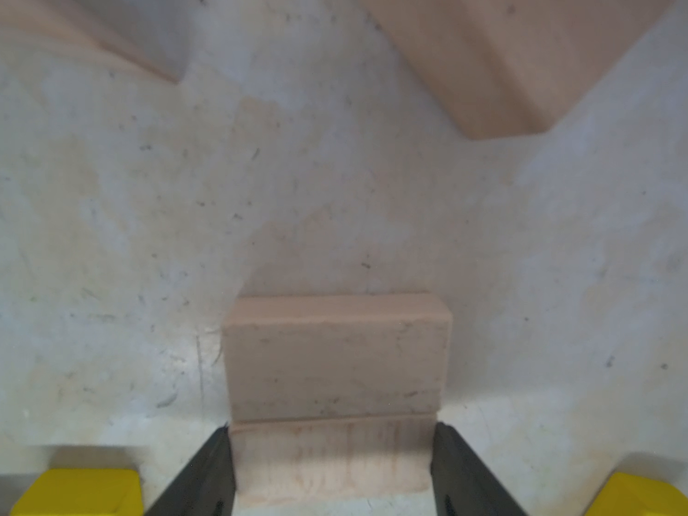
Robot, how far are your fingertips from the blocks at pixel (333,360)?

0.026m.

